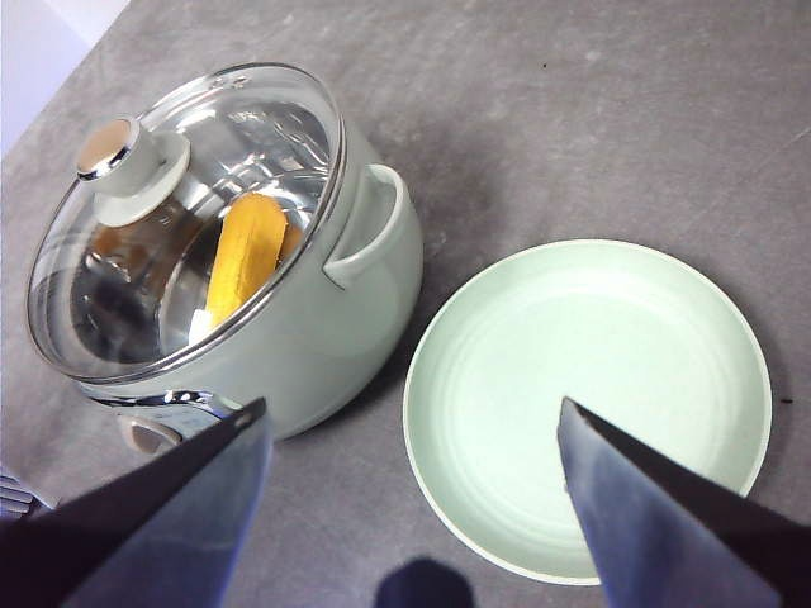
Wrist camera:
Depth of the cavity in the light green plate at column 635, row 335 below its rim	2 centimetres
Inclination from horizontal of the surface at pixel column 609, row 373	1 degree
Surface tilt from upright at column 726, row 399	61 degrees
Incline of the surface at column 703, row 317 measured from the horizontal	42 degrees
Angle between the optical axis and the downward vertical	39 degrees
